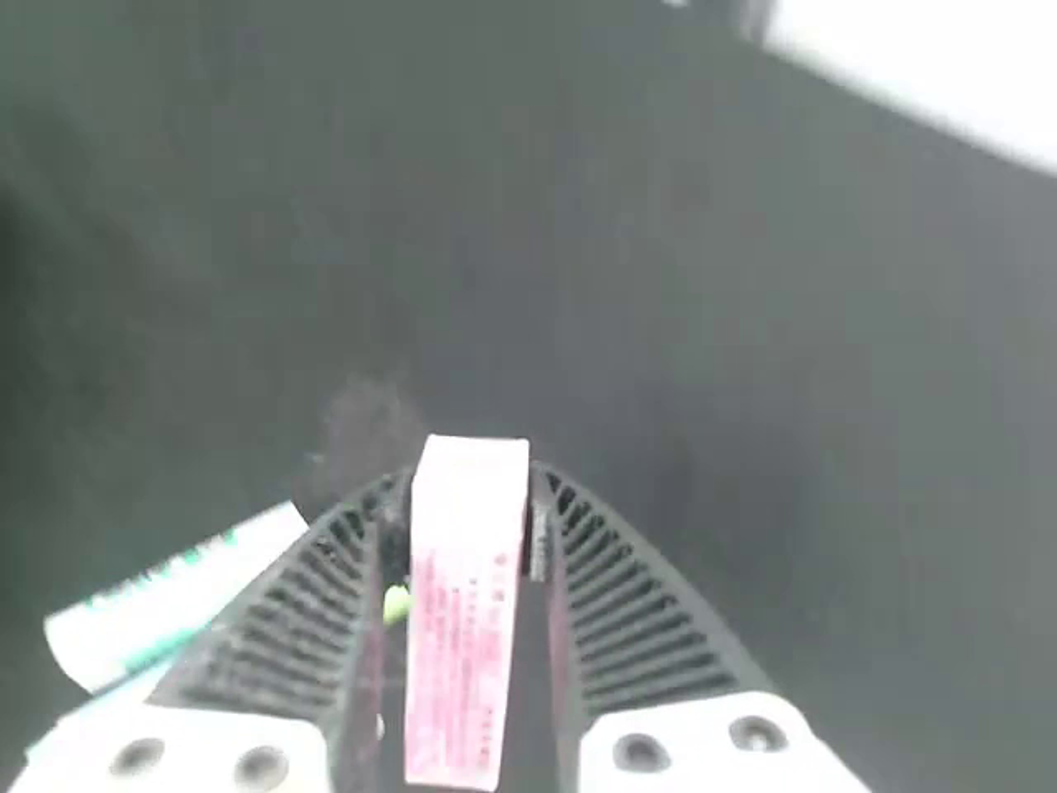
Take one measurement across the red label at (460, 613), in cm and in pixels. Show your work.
Real span ≈ 1.7 cm
Edge pixels: (410, 611), (516, 616)
Span in the image = sqrt((516 - 410)^2 + (616 - 611)^2) = 106 px
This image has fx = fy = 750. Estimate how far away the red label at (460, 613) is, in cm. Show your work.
Depth = focal length * real span / span in the image = 750 * 1.7 / 106 = 12.0 cm
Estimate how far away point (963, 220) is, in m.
0.427
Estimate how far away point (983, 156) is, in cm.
44.8
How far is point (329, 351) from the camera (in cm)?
29.8
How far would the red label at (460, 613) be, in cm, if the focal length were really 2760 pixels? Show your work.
Depth = focal length * real span / span in the image = 2760 * 1.7 / 106 = 44.3 cm
